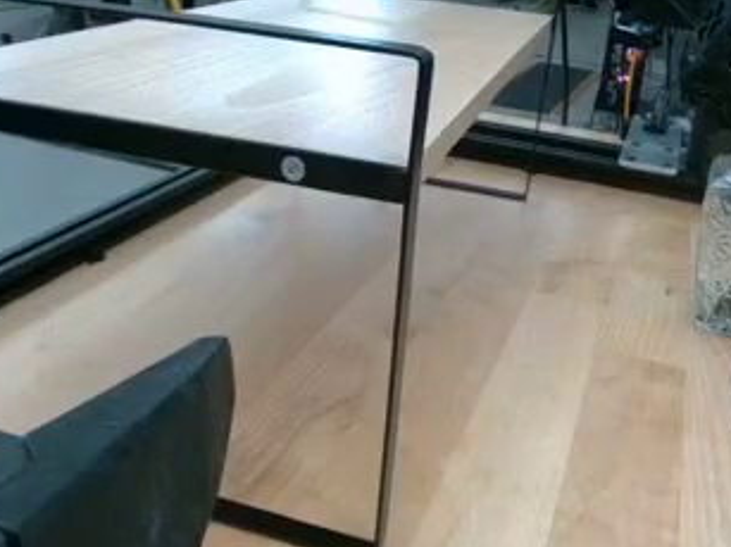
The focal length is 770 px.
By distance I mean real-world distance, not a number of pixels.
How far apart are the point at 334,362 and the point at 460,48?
0.173 metres

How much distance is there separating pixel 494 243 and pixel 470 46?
0.538ft

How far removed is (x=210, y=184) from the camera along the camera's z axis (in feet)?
1.915

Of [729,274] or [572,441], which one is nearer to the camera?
[572,441]

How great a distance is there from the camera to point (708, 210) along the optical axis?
1.335 ft

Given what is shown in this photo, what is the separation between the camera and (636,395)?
0.375 m

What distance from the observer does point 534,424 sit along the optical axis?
352mm

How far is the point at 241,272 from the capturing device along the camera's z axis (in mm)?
468

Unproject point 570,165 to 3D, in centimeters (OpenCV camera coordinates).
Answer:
(18.1, -9.6, 66.7)

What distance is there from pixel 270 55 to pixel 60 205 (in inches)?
83.08

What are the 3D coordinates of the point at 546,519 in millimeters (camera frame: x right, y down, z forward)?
(70, 94, 299)

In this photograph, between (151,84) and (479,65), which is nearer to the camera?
(151,84)

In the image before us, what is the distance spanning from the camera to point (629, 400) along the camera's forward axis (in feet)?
1.224

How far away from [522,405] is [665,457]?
67 millimetres

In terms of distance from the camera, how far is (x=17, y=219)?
2.172m

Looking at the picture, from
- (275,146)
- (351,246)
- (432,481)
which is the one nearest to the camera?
(275,146)

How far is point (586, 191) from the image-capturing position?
635 mm

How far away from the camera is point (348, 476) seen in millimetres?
316

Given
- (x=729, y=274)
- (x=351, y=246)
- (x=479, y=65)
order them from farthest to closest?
(x=351, y=246) > (x=729, y=274) > (x=479, y=65)

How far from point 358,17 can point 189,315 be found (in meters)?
0.204

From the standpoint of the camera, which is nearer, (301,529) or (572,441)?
(301,529)

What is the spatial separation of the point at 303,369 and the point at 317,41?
206 mm

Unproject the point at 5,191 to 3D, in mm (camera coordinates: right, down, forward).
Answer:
(-1076, -249, 2354)
